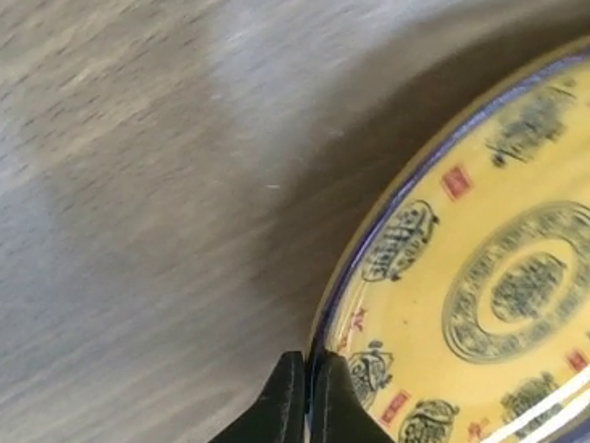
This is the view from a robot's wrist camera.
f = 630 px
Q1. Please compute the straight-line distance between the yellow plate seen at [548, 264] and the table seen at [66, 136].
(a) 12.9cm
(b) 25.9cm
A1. a

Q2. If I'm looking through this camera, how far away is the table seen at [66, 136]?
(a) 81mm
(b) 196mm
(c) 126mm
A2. c

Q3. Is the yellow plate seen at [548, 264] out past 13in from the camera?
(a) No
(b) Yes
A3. a

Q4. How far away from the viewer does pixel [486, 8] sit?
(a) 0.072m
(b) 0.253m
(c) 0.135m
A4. c

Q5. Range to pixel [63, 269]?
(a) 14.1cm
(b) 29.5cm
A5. a

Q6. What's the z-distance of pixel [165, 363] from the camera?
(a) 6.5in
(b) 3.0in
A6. a

